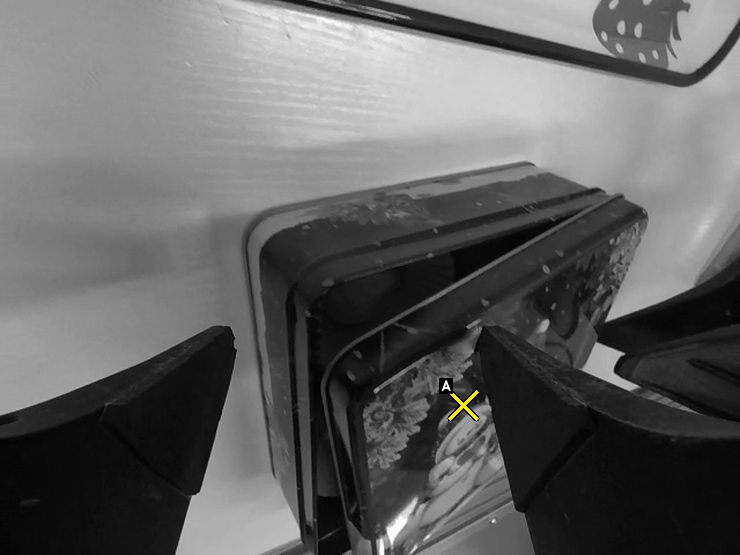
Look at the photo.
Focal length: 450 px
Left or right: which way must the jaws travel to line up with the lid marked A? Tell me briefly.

That's right.

